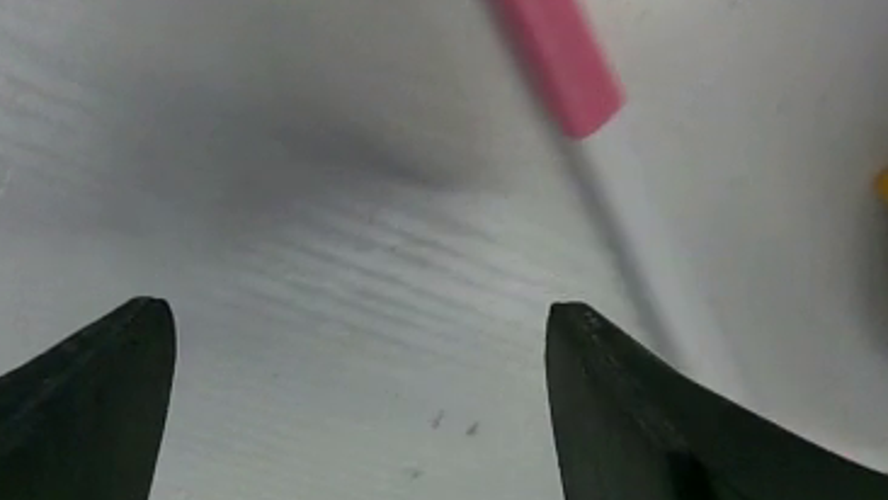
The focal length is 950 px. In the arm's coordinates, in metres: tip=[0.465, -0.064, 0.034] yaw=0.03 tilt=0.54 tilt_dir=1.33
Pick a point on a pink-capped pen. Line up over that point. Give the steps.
Pink-capped pen: at (537, 3)
Spot straight below the gripper: (340, 250)
Error right in the picture ≈ 0.032 m
Error up in the picture ≈ 0.045 m
Picture right, in the arm's axes = (cos(yaw), sin(yaw)) = (cos(0.03), sin(0.03)) = (1.000, 0.030)
Picture up, in the arm's axes = (-sin(yaw), cos(yaw)) = (-0.030, 1.000)
Move = error right · picture right + error up · picture up = 0.032 · (1.000, 0.030) + 0.045 · (-0.030, 1.000) = (0.031, 0.046) m
Target = tip + move = (0.465, -0.064) + (0.031, 0.046) = (0.496, -0.018) m
Distance to move = √(0.031² + 0.046²) = 0.055 m
Lined up to begin with (within 0.02 m)? 0.055 ≥ 0.02, so no
